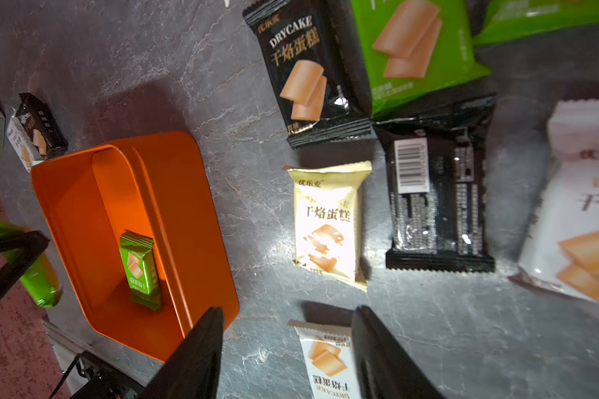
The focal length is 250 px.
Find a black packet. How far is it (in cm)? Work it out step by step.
Location: (434, 144)
Endpoints: (435, 108), (435, 270)
Size in pixels = 270 - 108 = 162 px
Real size ≈ 8.2 cm
Distance from the camera = focal length · real size / size in pixels = 250 · 8.2 / 162 = 12.7 cm
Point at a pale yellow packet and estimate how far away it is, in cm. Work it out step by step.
Location: (327, 197)
Endpoints: (327, 167), (335, 278)
Size in pixels = √((335 - 327)² + (278 - 167)²) = 111 px
Real size ≈ 7.1 cm
Distance from the camera = focal length · real size / size in pixels = 250 · 7.1 / 111 = 16.0 cm
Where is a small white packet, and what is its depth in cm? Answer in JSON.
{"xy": [327, 342], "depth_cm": 18.9}
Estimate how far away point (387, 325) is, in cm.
17.8
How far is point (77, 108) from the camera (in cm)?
29.2
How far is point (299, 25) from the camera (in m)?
0.14
